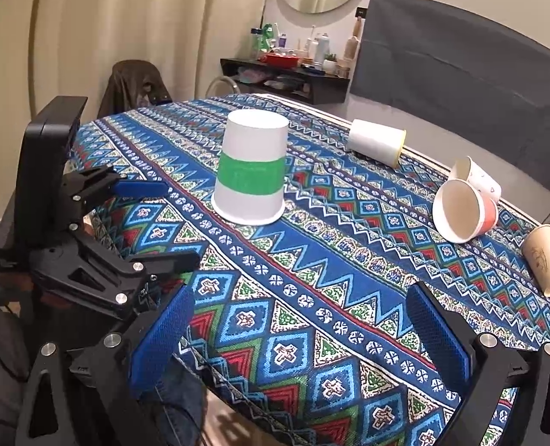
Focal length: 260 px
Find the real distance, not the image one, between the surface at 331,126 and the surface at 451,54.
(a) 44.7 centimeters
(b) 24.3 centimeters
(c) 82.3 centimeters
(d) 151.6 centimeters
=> c
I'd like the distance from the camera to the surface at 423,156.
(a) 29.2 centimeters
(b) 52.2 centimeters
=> b
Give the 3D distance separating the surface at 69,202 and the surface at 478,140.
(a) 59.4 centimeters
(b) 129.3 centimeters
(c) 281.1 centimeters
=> b
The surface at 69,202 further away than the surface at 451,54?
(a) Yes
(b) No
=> b
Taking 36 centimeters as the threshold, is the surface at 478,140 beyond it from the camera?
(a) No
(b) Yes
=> b
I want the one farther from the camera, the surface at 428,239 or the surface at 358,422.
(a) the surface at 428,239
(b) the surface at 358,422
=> a
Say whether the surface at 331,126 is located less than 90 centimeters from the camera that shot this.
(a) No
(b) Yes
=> b
